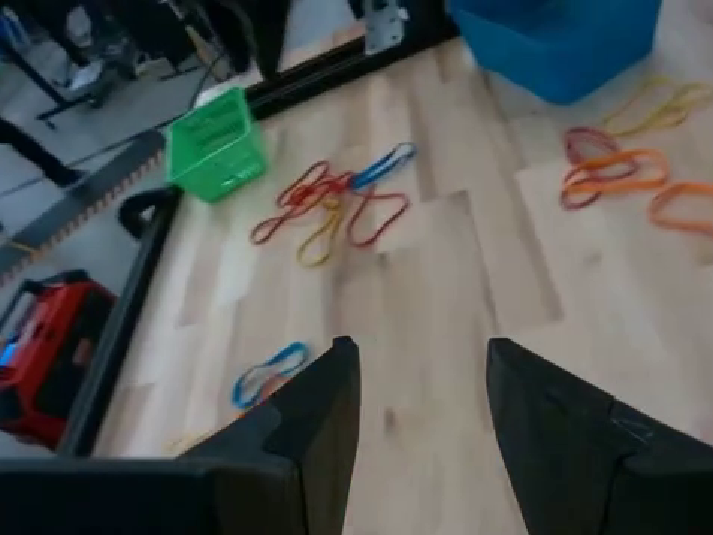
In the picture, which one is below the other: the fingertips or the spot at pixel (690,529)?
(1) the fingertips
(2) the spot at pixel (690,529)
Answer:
(2)
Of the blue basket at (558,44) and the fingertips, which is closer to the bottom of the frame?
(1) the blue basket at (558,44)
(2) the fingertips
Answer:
(2)
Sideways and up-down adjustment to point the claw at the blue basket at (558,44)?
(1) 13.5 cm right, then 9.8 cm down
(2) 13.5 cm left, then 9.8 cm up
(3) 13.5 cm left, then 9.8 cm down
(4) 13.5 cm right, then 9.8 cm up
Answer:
(4)
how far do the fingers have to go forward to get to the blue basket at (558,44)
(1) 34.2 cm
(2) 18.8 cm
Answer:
(1)
